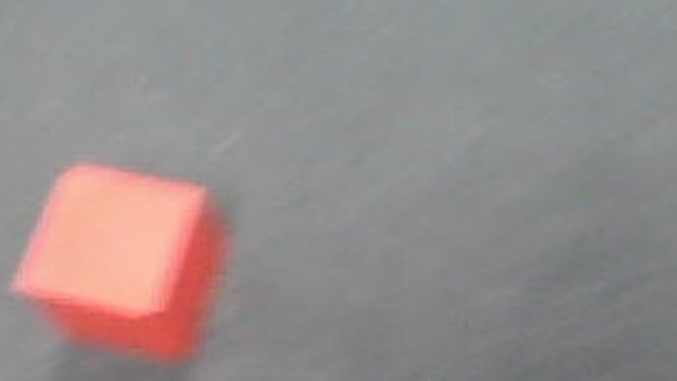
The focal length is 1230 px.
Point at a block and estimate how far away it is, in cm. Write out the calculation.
Location: (120, 260)
Edge pixels: (29, 238), (217, 280)
Apparent size = √((217 - 29)² + (280 - 238)²) = 193 px
Real size ≈ 5.1 cm
Distance from the camera = focal length × real size / apparent size = 1230 × 5.1 / 193 = 32.5 cm
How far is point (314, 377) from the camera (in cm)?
32.4
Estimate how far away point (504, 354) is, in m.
0.323
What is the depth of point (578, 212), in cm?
34.1
